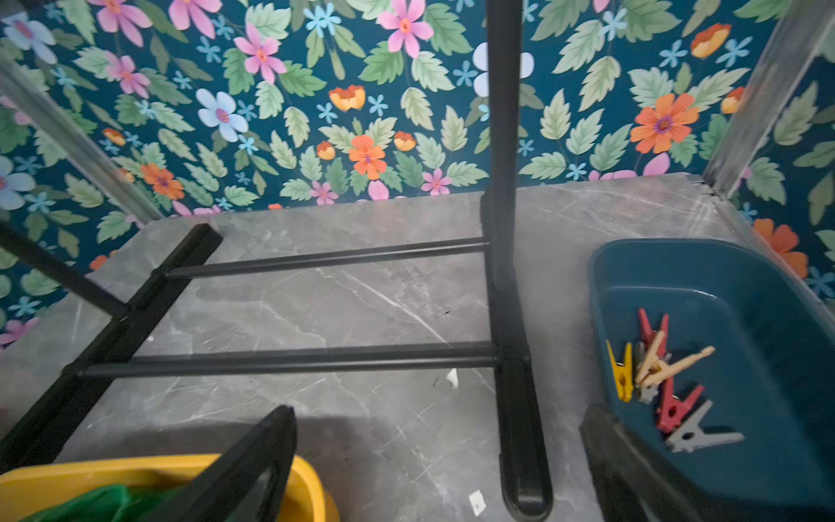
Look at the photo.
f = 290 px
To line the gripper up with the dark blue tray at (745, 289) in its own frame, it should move 0.314 m to the right and 0.073 m down.
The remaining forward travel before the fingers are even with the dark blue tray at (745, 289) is 0.188 m.
